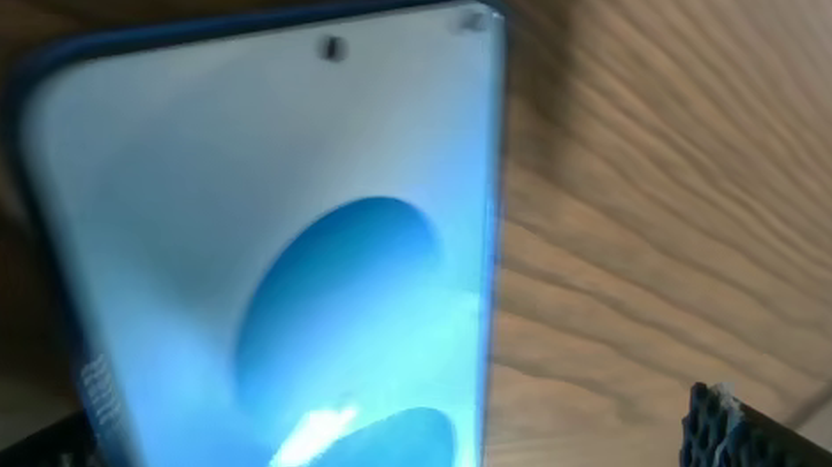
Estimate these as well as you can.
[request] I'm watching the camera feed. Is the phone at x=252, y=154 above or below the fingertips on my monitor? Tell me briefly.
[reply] In the image, the phone at x=252, y=154 is above the fingertips.
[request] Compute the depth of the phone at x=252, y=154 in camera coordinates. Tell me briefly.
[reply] Roughly 8.0 cm.
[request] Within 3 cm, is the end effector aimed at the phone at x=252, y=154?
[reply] no
